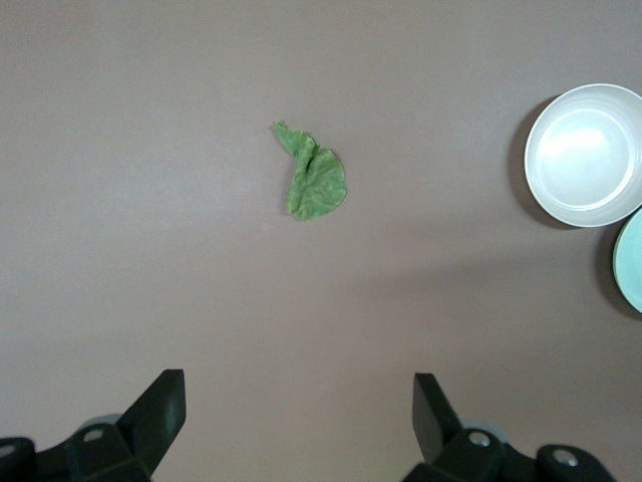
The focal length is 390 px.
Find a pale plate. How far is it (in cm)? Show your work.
Location: (583, 156)
Endpoints: (583, 86), (583, 226)
Span in the image = 226 - 86 = 140 px
Actual span ≈ 19.4 cm
Depth = focal length * actual span / span in the image = 390 * 19.4 / 140 = 54.0 cm
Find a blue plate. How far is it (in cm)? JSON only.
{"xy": [627, 253], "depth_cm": 57.5}
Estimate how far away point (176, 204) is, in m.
0.575
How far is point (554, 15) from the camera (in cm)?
54.5
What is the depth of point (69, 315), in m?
0.595
